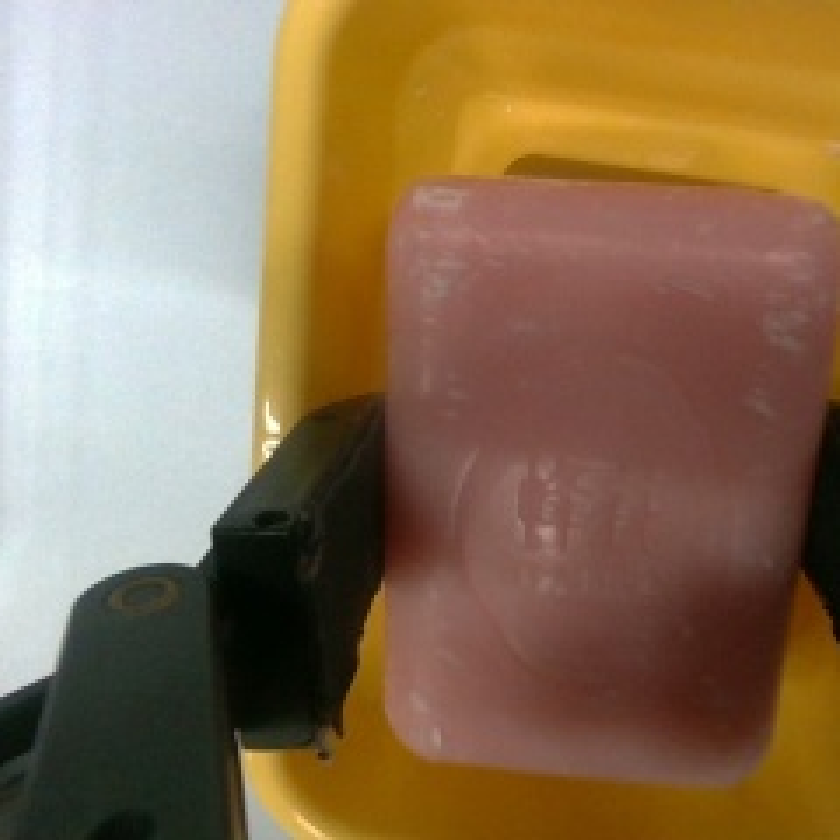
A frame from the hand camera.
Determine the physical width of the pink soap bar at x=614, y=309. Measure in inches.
1.7 inches.
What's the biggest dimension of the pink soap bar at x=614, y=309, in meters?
0.064 meters.
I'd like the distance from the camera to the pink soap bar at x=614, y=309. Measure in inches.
2.8 inches.
